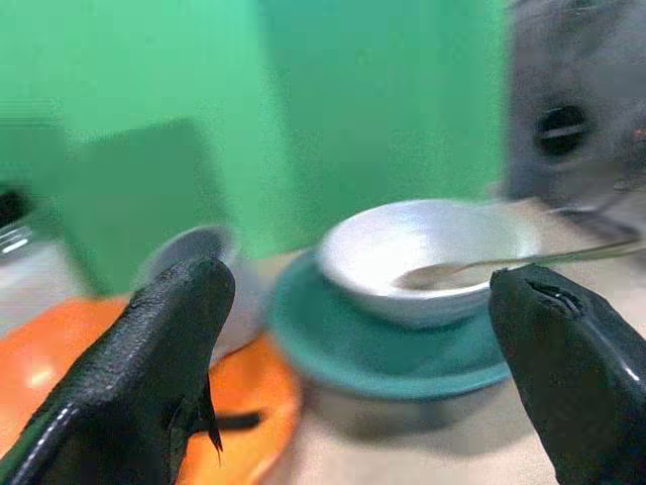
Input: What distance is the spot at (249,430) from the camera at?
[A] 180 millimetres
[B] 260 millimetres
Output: [B]
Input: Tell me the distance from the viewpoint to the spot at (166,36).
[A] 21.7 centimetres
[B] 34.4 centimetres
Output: [B]
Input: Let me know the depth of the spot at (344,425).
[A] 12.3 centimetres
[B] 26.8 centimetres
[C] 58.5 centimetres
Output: [B]
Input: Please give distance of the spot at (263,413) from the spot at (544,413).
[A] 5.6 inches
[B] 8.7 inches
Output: [B]
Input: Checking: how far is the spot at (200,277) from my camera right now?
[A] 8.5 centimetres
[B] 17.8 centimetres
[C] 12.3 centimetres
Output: [A]
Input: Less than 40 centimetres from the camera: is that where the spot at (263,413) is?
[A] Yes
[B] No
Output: [A]
